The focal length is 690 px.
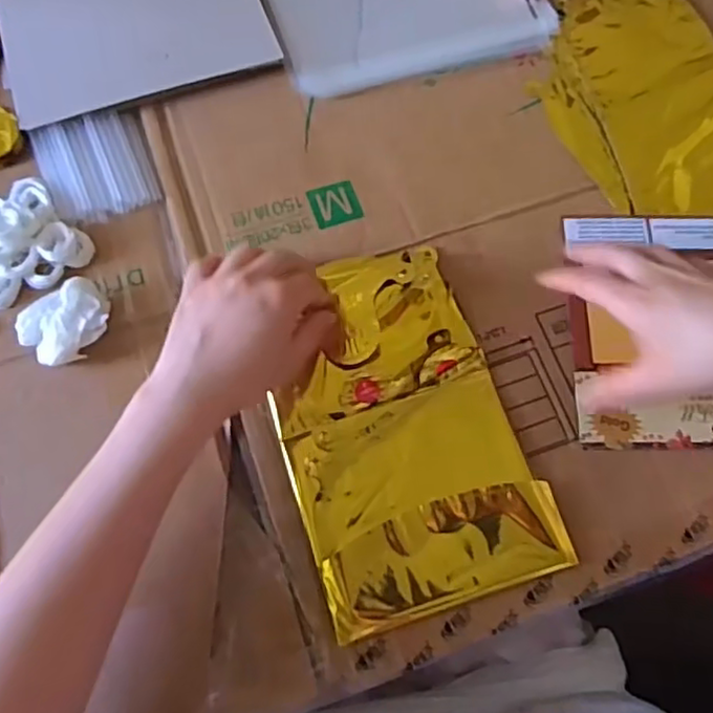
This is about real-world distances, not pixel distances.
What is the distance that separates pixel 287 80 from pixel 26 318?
256 mm

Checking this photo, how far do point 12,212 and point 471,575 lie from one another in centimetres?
37.2

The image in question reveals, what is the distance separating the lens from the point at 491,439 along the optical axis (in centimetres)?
42.8

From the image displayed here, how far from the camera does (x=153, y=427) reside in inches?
14.01

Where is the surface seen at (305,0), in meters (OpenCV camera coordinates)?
(-0.040, -0.282, 0.541)

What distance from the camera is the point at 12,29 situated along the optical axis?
532 mm

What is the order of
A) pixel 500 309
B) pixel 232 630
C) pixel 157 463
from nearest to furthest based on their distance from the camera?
pixel 157 463 < pixel 232 630 < pixel 500 309

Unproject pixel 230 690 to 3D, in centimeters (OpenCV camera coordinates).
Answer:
(-7.0, 18.6, 39.5)

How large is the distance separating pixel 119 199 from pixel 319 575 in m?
0.288

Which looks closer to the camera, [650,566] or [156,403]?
[156,403]

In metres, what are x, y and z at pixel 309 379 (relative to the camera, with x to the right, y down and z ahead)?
(-0.030, 0.014, 0.449)

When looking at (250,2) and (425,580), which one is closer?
(425,580)

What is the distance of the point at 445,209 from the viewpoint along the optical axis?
485 mm

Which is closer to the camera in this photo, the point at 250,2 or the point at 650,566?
the point at 650,566

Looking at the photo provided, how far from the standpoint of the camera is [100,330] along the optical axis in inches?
17.04

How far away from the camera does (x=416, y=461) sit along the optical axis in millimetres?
425

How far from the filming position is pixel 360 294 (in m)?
0.452

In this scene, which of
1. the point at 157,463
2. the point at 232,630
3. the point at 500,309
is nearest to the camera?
the point at 157,463

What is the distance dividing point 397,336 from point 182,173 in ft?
0.649

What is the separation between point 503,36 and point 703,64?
15.8 cm

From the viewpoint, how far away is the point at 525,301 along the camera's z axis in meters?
0.464

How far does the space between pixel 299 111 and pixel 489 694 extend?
0.461 metres

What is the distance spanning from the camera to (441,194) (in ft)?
1.608
